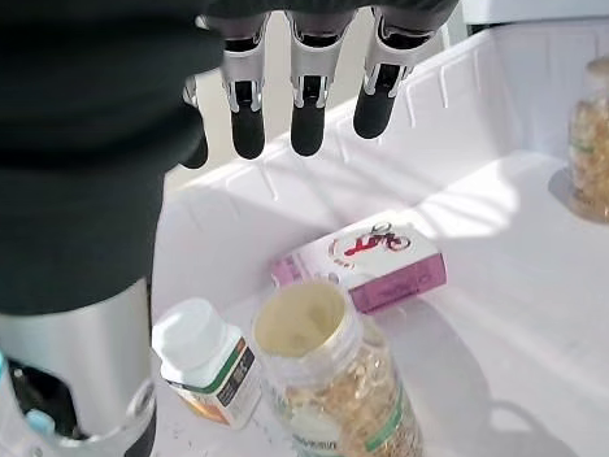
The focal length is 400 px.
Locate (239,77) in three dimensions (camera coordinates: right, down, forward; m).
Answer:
(-0.021, -0.049, 0.130)

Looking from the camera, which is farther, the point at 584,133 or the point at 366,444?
the point at 584,133

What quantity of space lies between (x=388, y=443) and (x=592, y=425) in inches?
3.62

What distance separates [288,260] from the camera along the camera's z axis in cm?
30.5

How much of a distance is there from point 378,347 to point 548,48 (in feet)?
0.92

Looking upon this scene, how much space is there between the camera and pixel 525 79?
1.082 ft

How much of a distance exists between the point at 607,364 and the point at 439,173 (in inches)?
7.25

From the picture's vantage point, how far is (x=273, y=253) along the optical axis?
12.46 inches

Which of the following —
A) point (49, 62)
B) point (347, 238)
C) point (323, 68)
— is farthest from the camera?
point (347, 238)

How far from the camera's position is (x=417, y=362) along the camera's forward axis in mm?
228

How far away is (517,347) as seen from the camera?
0.714ft

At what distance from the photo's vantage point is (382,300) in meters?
0.27

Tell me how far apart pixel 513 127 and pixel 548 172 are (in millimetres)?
48

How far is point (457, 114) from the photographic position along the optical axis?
0.33 meters

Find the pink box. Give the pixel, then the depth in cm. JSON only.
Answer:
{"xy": [364, 264], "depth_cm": 27.7}

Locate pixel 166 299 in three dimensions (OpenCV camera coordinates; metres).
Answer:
(-0.103, 0.054, 0.296)

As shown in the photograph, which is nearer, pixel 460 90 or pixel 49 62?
pixel 49 62

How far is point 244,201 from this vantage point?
0.31 m
